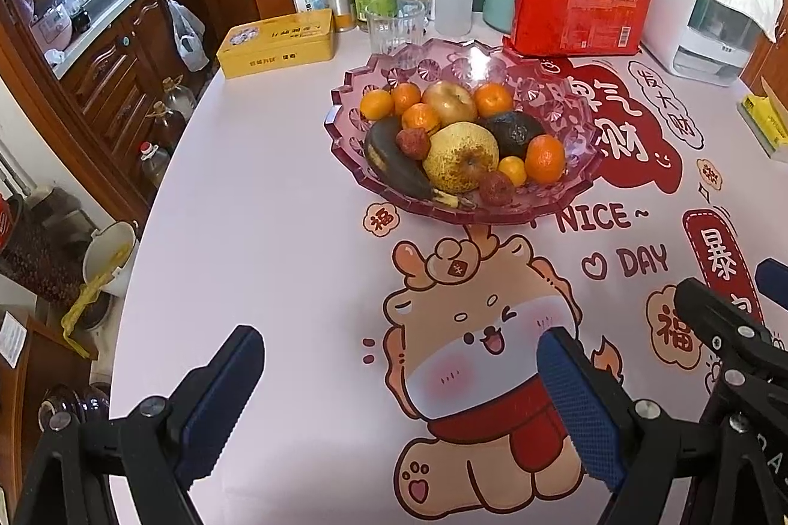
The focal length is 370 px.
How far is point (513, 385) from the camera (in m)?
0.271
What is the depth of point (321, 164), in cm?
40.3
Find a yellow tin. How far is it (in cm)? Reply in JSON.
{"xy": [278, 42], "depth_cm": 48.2}
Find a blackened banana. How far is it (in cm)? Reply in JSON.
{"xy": [393, 165], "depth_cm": 30.7}
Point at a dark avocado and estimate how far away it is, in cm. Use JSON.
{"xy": [513, 134], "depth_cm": 34.1}
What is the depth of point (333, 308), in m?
0.314
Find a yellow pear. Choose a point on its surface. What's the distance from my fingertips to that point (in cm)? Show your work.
Where the fingertips would meet: at (395, 327), depth ≈ 13.1 cm
Yellow pear: at (462, 165), depth ≈ 32.3 cm
Forward = object depth - fingertip depth = 32.3 - 13.1 = 19.2 cm
Right of the fingertips ≈ 5.9 cm
Down from the fingertips ≈ -9.4 cm
Straight-line distance = √(forward² + right² + down²) = √(19.2² + 5.9² + (-9.4)²) = 22.2 cm
